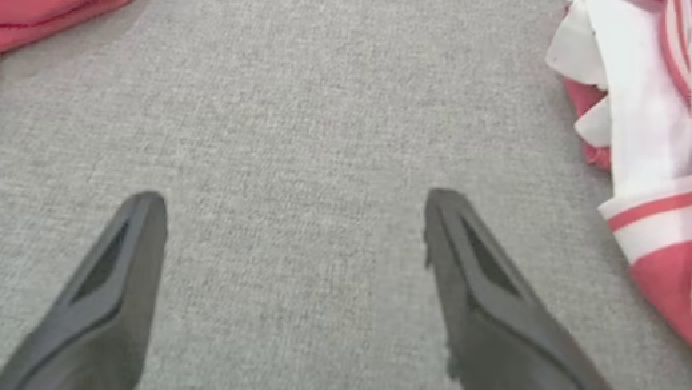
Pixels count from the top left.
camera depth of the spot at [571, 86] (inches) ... 9.1
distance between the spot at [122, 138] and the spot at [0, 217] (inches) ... 1.7
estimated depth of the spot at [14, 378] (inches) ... 2.6
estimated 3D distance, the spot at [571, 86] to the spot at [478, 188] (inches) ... 2.5
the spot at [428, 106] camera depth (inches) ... 8.7
